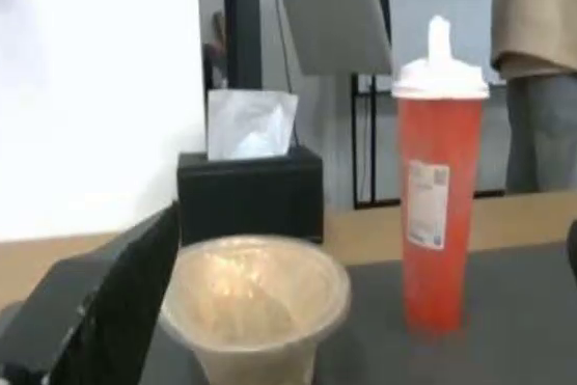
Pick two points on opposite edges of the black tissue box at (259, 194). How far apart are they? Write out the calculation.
Physical size ~ 19.5 cm
Opposite edges: (179, 196), (323, 194)
Apparent size = sqrt((323 - 179)**2 + (196 - 194)**2) = 144 px
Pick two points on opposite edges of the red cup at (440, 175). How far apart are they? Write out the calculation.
Physical size ~ 6.6 cm
Opposite edges: (400, 171), (475, 179)
Apparent size = sqrt((475 - 400)**2 + (179 - 171)**2) = 75 px
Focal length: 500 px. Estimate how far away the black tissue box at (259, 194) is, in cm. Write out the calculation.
Depth = focal length * physical size / apparent size = 500 * 19.5 / 144 = 67.7 cm
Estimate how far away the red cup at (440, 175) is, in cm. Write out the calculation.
Depth = focal length * physical size / apparent size = 500 * 6.6 / 75 = 44.0 cm
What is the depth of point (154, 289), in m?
0.11
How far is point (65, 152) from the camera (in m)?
0.77
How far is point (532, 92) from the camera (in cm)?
122.5
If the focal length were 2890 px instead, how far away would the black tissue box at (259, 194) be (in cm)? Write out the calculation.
Depth = focal length * physical size / apparent size = 2890 * 19.5 / 144 = 391.4 cm
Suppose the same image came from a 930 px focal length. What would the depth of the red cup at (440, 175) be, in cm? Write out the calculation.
Depth = focal length * physical size / apparent size = 930 * 6.6 / 75 = 81.8 cm
